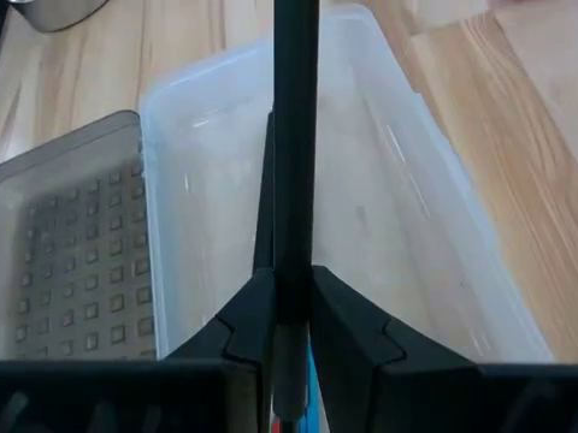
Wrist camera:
- Are the camera and the spot at pixel (231, 137) separated by more than 48 centimetres? (Y/N)
- N
- From the camera's point of view, which is nearer: the spot at pixel (51, 46) or the spot at pixel (410, 378)?
- the spot at pixel (410, 378)
- What distance separates the spot at pixel (501, 286) from the camera?
- 16.5 centimetres
- Kindly provide the distance between the spot at pixel (501, 286) and the spot at pixel (410, 378).
- 13.4 centimetres
- How much more distant than the spot at pixel (525, 261) is the spot at pixel (319, 195)?
- 3.7 centimetres
- Compute the depth of the spot at pixel (372, 42) in camera coordinates.
- 20.4 centimetres
